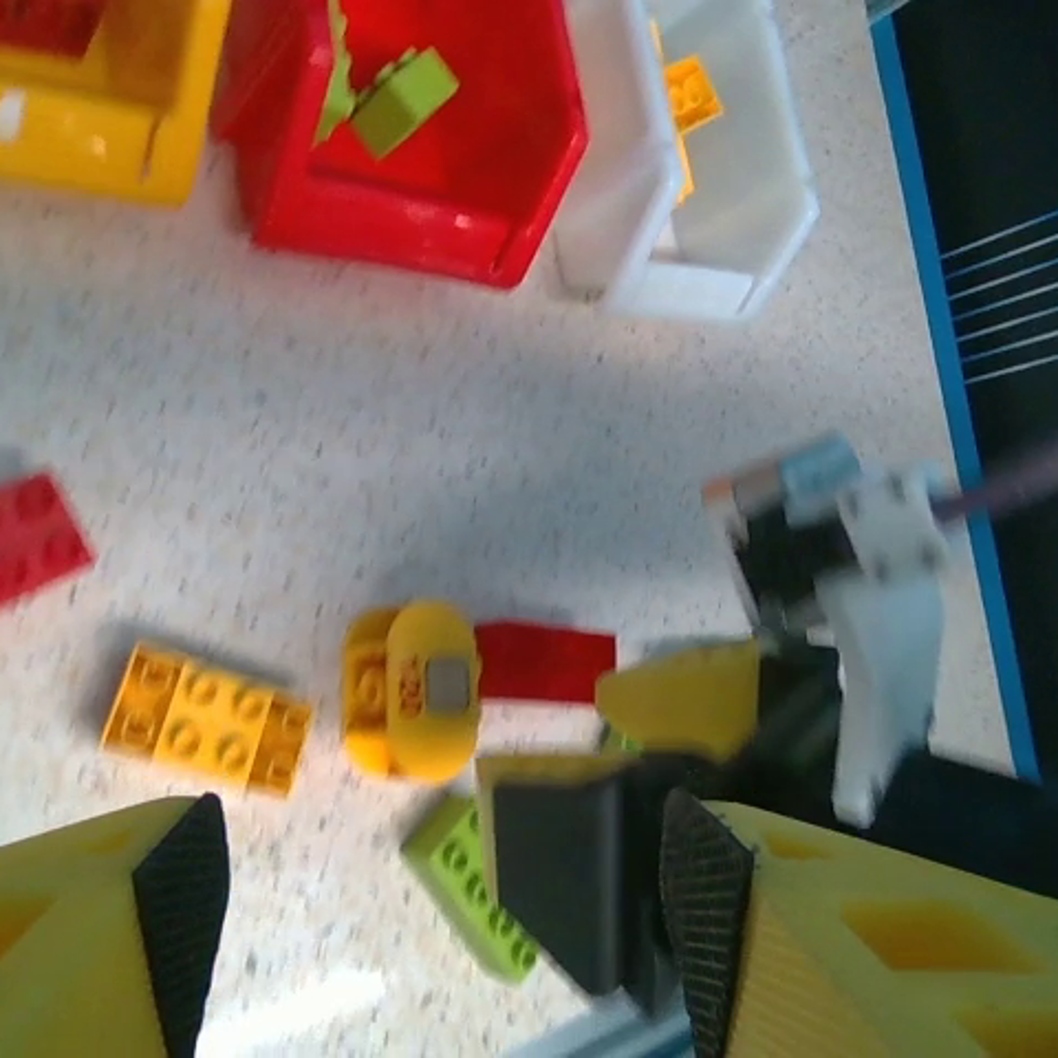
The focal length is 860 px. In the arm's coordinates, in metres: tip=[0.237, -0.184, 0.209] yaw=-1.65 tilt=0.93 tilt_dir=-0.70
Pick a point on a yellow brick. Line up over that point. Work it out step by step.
Yellow brick: at (208, 715)
Going straight down, the gripper lands at: (27, 773)
Offset right in the image ≈ 0.045 m
Offset up in the image ≈ 0.018 m
Image right, in the arm's axes = (cos(yaw), sin(yaw)) = (cos(-1.65), sin(-1.65)) = (-0.079, -0.997)
Image up, in the arm's axes = (-sin(yaw), cos(yaw)) = (0.997, -0.079)
Move = offset right * image right + offset up * image up = 0.045 * (-0.079, -0.997) + 0.018 * (0.997, -0.079) = (0.014, -0.046) m
New position = tip + move = (0.237, -0.184) + (0.014, -0.046) = (0.251, -0.230) m
Distance to move = sqrt(0.014^2 + (-0.046)^2) = 0.048 m
Lined up before the move (within 0.02 m)? 0.048 >= 0.02, so no
